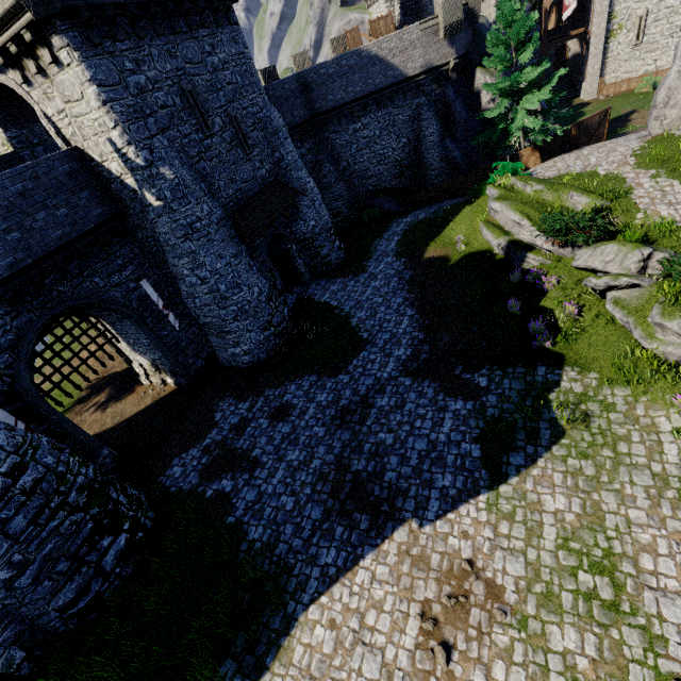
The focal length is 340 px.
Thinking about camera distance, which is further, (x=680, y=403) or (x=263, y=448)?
(x=263, y=448)

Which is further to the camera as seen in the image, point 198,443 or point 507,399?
point 198,443

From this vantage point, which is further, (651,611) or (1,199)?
(1,199)

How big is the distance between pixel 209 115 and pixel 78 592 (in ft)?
60.7

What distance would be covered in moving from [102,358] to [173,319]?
13.1 m

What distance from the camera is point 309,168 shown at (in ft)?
83.3

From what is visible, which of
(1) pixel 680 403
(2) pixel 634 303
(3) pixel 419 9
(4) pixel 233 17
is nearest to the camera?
(1) pixel 680 403

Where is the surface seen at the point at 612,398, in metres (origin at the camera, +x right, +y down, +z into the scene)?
(8.12, 1.73, 10.17)

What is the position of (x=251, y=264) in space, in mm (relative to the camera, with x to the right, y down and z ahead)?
(-4383, -3753, 16797)

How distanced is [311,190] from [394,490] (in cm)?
1798

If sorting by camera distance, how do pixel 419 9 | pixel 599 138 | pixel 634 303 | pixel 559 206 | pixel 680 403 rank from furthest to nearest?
pixel 419 9
pixel 599 138
pixel 559 206
pixel 634 303
pixel 680 403

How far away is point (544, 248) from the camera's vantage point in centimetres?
1527

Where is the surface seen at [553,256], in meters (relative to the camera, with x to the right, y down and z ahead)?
(9.42, -3.69, 15.03)

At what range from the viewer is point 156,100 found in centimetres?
1309

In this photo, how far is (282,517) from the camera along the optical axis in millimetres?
11031

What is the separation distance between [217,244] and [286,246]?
6827mm

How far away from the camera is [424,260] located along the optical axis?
65.6ft

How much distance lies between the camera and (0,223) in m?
11.2

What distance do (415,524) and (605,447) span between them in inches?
220

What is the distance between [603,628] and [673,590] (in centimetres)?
164

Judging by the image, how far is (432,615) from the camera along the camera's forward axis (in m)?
7.79

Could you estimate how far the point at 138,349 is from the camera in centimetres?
1806

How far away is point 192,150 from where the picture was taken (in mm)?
14523
